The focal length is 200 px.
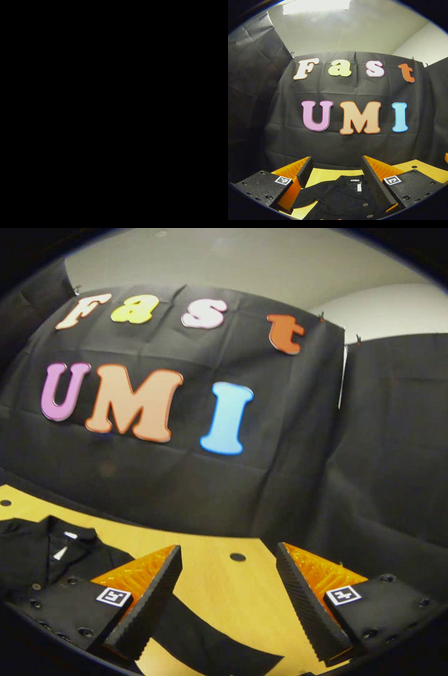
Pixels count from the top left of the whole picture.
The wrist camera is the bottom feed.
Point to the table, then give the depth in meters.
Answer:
(229, 582), 0.428 meters

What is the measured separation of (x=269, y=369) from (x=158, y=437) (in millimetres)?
569

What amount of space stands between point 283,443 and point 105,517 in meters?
0.842

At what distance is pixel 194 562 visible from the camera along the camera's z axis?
1.657ft

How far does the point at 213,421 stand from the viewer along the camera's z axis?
790mm

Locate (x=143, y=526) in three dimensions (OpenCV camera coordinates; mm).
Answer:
(-334, 342, 744)

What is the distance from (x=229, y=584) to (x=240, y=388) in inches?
30.58

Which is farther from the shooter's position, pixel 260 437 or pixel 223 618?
pixel 260 437

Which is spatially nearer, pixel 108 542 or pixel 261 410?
pixel 108 542

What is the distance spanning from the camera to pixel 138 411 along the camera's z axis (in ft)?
2.443

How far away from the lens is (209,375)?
78.1cm

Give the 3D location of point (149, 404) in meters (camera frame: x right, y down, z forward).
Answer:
(-0.287, -0.214, 0.748)

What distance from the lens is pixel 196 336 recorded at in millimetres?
766

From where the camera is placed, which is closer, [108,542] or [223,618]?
[223,618]

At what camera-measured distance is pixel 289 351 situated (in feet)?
2.715

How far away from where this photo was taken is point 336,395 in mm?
851

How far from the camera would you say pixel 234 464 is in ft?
2.632

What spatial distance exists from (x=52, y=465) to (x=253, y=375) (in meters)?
1.002
